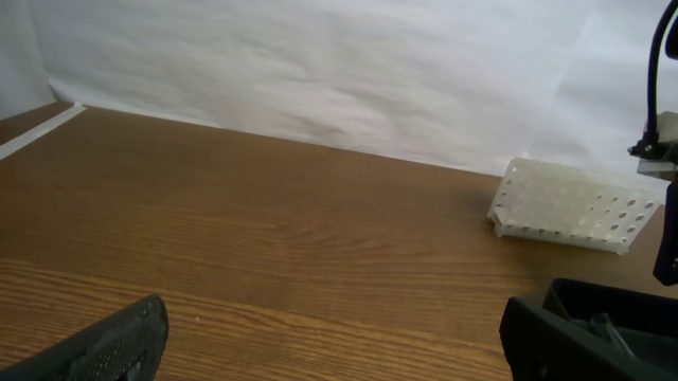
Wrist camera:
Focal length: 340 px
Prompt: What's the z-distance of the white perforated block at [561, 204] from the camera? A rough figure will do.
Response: 44 centimetres from the camera.

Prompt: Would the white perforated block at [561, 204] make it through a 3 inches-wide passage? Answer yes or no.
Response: no

